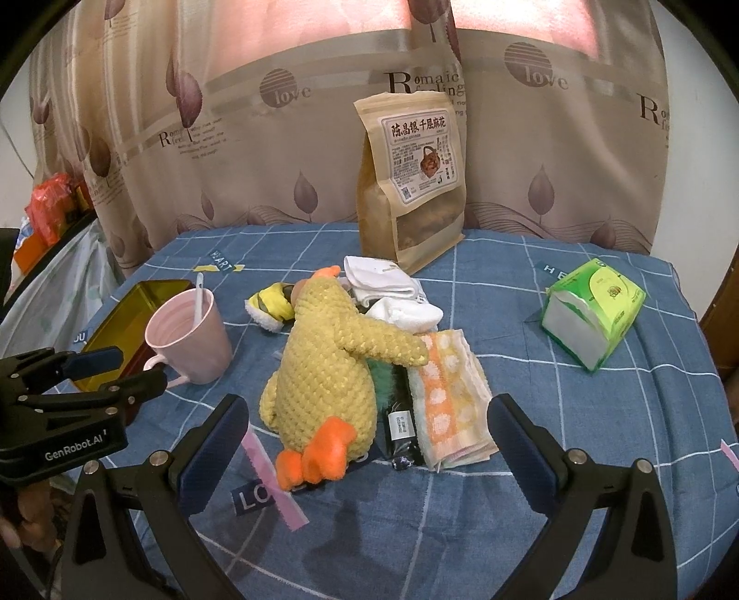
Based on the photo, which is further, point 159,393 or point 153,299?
point 153,299

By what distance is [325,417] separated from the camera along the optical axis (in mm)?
172

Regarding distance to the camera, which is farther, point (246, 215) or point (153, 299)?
point (246, 215)

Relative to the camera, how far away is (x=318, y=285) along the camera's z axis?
270mm

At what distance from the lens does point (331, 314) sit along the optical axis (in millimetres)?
232

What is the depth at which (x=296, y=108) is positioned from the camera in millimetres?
394

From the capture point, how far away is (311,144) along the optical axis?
0.449 metres

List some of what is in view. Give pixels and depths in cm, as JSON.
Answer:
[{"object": "small bee plush", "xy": [273, 303], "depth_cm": 32.0}, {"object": "dark packet", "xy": [400, 416], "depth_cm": 23.4}, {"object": "folded towel", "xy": [451, 397], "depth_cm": 20.9}]

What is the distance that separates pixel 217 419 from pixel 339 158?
0.499 meters

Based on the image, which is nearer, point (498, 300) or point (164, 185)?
point (498, 300)

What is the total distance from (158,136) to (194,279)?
39.9 cm

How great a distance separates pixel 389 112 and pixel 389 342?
0.264 metres

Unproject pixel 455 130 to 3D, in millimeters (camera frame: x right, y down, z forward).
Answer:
(126, -269, 349)

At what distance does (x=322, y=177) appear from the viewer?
49.7 cm

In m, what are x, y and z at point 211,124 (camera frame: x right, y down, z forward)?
(-0.328, -0.379, 0.418)

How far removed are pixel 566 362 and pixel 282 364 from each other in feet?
0.972

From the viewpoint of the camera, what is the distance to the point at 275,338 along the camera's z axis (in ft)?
1.078

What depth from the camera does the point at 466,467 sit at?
0.197 metres
